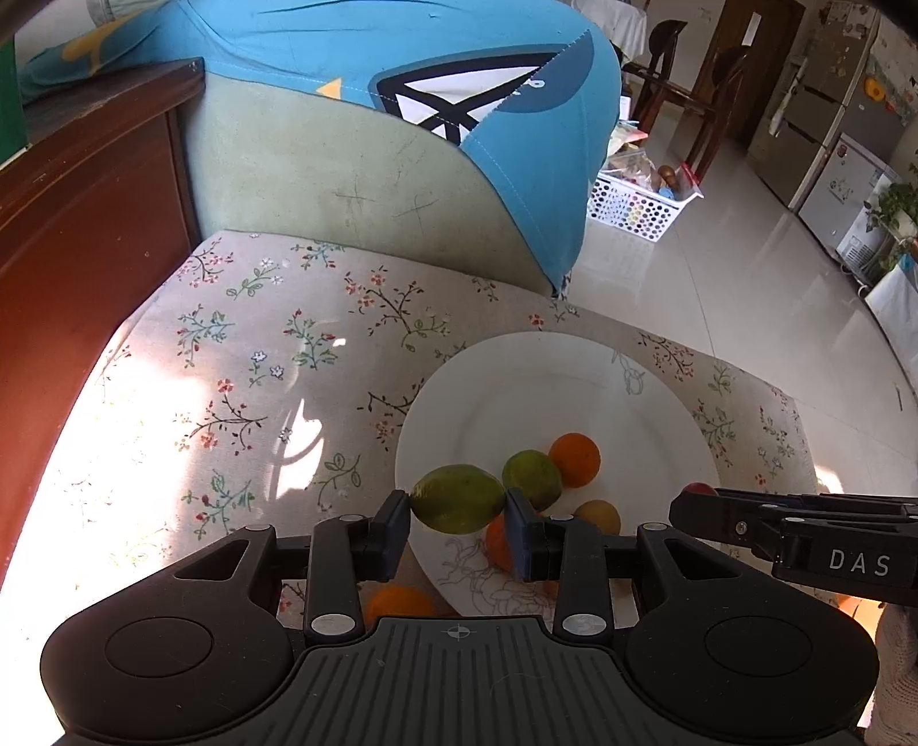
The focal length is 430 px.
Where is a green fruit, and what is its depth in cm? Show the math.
Location: (460, 498)
Endpoints: (457, 465), (457, 533)
Size in the image = 533 - 465 = 68 px
True size ≈ 2.4 cm
Depth = focal length * true size / size in the image = 430 * 2.4 / 68 = 15.2 cm
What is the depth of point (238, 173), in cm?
27.3
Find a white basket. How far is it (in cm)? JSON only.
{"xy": [619, 203], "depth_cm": 104.6}
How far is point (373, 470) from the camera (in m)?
0.227
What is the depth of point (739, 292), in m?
1.102
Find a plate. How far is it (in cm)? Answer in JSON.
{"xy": [511, 392], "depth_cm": 26.4}
